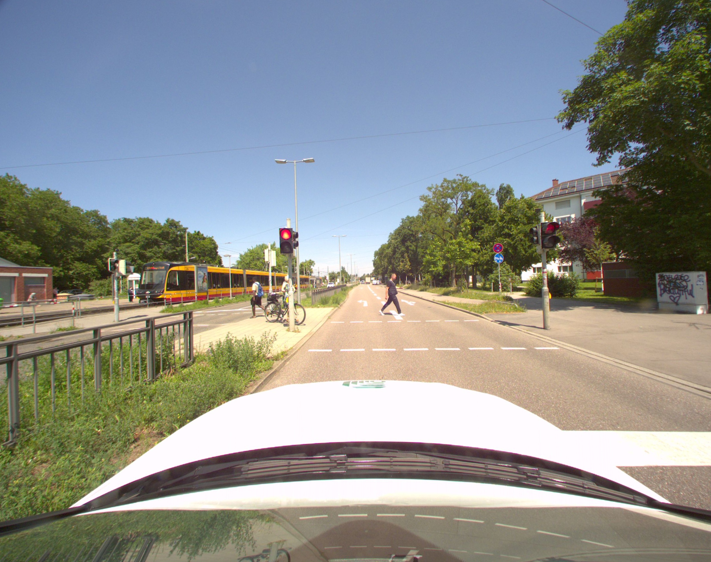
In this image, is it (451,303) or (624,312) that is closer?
(624,312)

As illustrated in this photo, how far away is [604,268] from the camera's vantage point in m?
18.0

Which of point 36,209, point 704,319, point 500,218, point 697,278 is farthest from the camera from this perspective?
point 36,209

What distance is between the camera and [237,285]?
3053cm

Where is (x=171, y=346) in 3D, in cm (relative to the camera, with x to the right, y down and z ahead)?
(-285, 99, 401)

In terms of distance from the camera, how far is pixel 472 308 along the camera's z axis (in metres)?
12.3

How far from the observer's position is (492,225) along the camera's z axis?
1437 inches

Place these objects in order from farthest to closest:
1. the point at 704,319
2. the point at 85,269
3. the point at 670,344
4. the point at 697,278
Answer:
the point at 85,269 → the point at 697,278 → the point at 704,319 → the point at 670,344

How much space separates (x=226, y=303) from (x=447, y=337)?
64.3 feet

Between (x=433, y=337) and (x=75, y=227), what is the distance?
8616 cm

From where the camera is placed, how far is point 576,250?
31.8m

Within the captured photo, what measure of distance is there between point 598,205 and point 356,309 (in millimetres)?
12440

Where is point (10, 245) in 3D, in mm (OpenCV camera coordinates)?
(-54951, -5300, 41771)

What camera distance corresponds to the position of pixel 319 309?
13357 mm

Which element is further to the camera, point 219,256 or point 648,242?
point 219,256

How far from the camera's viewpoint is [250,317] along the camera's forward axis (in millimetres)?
11607

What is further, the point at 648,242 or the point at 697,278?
the point at 648,242

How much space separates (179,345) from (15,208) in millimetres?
66159

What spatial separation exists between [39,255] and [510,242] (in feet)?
232

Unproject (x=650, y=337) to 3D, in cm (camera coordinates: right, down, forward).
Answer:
(665, 130, 610)

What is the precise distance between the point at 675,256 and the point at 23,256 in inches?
3006

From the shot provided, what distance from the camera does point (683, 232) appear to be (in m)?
9.73

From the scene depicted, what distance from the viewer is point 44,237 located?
47.7 m
